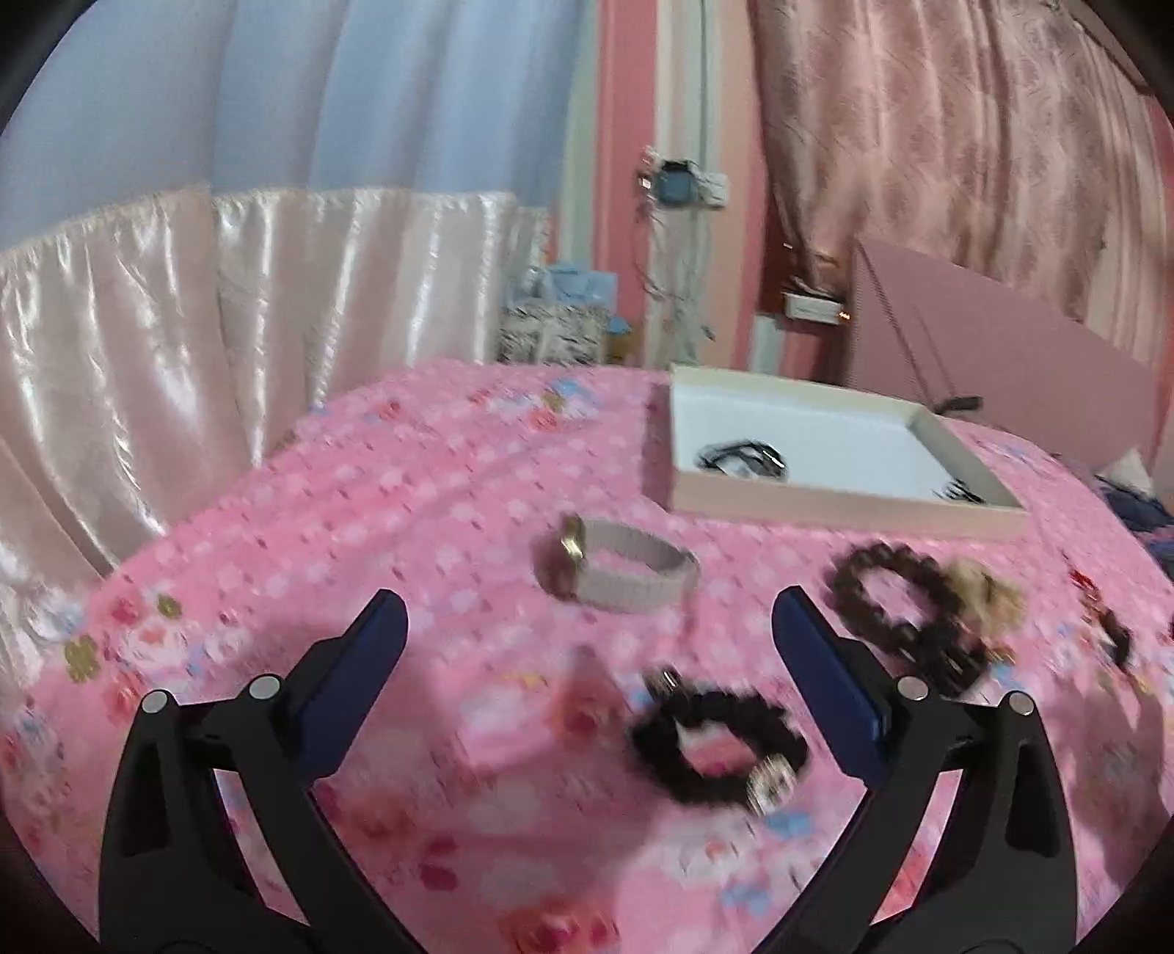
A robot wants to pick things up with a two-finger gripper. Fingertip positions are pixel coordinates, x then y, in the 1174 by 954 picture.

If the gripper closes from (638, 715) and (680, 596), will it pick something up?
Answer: No

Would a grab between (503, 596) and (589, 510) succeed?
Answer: No

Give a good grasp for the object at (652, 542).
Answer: [[594, 628], [667, 531]]

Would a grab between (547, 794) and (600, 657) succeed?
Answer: No

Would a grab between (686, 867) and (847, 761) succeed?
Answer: No

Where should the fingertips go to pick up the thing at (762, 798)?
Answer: [[704, 837], [731, 666]]

